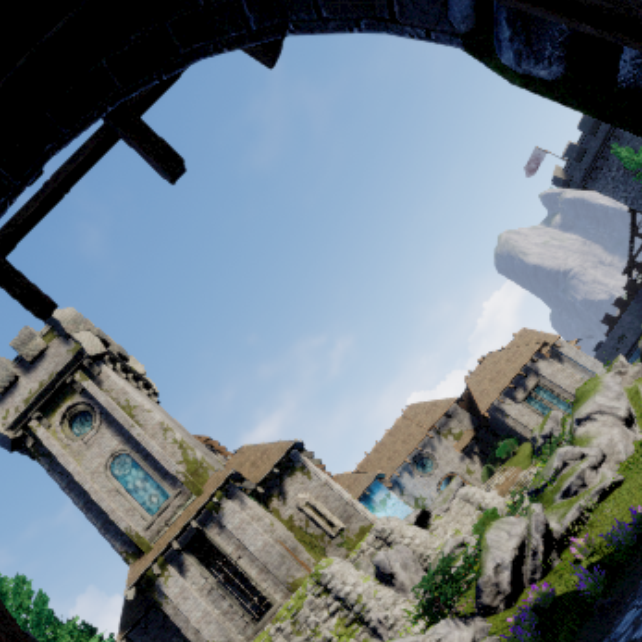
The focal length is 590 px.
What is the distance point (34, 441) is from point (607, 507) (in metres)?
26.5

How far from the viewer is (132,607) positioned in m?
27.1

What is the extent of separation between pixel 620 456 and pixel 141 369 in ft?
91.7

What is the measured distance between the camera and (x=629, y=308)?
207ft

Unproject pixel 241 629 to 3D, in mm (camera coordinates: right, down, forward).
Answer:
(-3325, 12799, 22535)

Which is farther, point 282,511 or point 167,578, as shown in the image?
point 282,511

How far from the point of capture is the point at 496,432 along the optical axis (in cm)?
4502

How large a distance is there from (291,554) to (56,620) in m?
15.2

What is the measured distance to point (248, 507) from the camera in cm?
2506

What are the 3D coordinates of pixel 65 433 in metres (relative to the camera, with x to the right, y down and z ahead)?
(-13.01, 5.87, 29.28)

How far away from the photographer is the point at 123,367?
3266 cm

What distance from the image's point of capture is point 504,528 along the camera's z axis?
15.7 m

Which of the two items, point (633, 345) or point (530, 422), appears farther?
point (633, 345)

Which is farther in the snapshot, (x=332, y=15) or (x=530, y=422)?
(x=530, y=422)

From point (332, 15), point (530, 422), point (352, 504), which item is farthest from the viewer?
point (530, 422)

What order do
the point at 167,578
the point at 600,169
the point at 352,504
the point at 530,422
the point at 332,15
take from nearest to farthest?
1. the point at 332,15
2. the point at 167,578
3. the point at 352,504
4. the point at 530,422
5. the point at 600,169

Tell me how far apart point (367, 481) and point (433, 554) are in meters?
18.4

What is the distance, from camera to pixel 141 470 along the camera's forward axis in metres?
27.3

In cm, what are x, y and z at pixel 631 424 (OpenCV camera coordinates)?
(1123, 389, 2128)

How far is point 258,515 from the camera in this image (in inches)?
976

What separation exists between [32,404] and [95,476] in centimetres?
557

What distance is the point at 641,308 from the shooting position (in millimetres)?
62548

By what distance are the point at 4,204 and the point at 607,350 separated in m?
69.7
